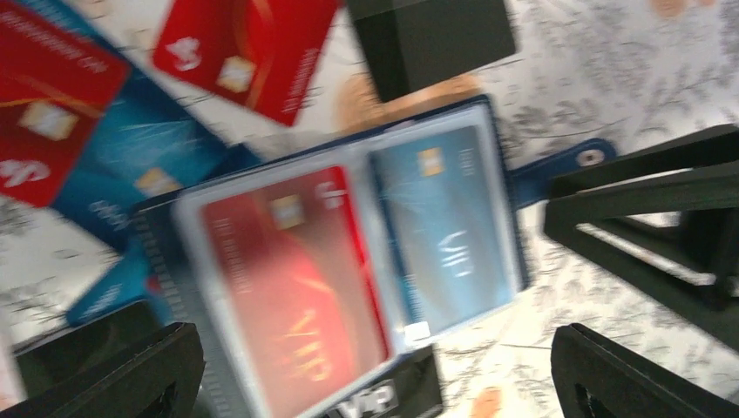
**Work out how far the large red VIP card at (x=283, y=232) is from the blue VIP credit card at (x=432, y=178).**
2.6 inches.

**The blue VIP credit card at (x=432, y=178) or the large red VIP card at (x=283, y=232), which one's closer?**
The large red VIP card.

